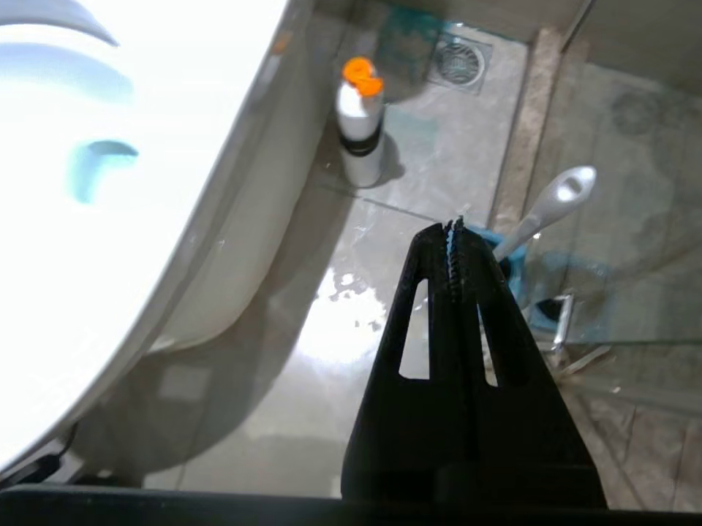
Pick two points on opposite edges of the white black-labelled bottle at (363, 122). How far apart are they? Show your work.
Actual size: about 5.5 cm
Opposite edges: (338, 122), (382, 122)
Apparent size = 382 - 338 = 44 px
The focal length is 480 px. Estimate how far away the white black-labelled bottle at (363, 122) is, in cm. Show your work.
Distance from the camera = focal length * actual size / apparent size = 480 * 5.5 / 44 = 60.0 cm
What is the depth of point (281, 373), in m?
0.721
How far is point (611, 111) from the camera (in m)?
0.789
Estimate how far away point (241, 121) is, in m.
0.364
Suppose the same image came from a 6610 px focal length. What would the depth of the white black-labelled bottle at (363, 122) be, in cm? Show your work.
Distance from the camera = focal length * actual size / apparent size = 6610 * 5.5 / 44 = 826.2 cm
